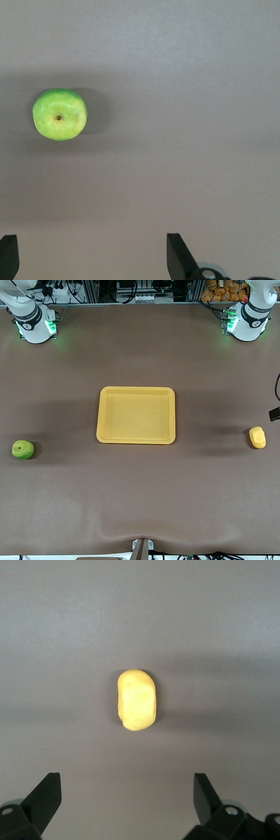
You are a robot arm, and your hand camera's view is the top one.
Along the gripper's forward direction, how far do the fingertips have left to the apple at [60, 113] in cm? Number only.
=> 21.0
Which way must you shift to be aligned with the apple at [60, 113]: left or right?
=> left
